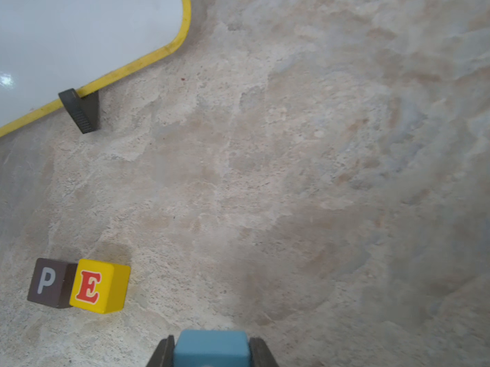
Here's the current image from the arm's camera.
How wide is the yellow cube, so I know how far to open the claw? (Unit: meters)
=> 0.035 m
